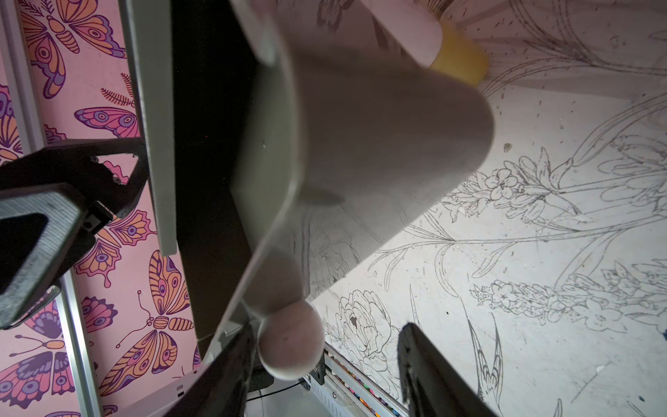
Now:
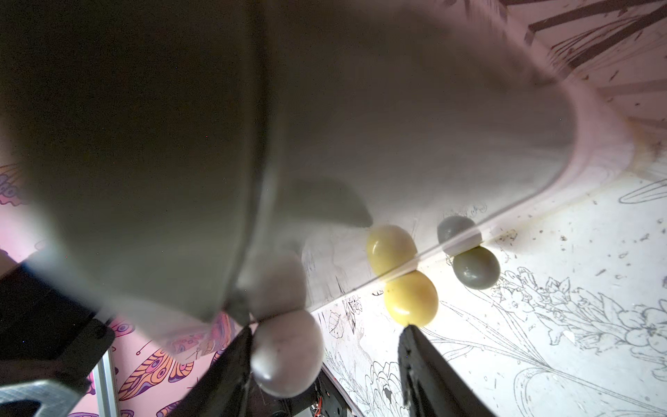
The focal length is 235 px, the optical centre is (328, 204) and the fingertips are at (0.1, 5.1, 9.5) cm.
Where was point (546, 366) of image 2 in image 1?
[451, 240]
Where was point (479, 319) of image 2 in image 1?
[409, 224]
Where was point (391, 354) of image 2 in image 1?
[353, 285]
